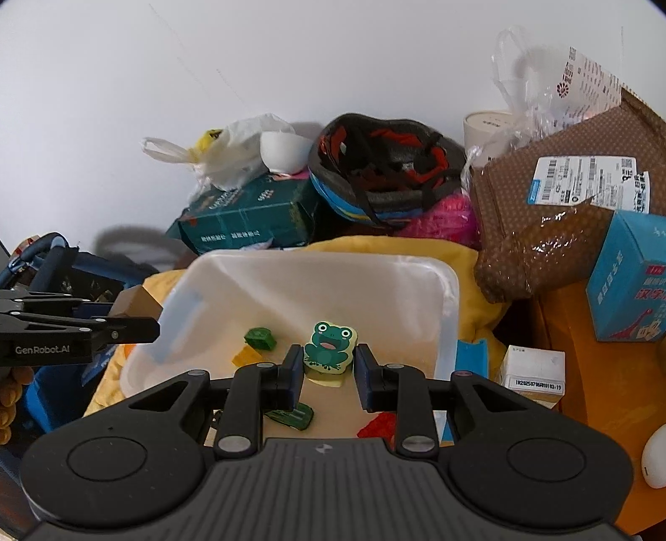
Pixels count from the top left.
(1) Estimate how far from the lens the green frog block is. (Unit: centimeters) A rough figure will do. Say it as you would aloud.
Solution: thirteen centimetres
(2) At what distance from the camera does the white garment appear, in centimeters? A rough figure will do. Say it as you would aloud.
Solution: no white garment in this image
(3) need distance point (218, 293) to point (548, 242)
(Unit: centimeters) A rough figure will do. Say it as you would aloud.
Solution: thirty-five centimetres
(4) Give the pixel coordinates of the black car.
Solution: not in frame
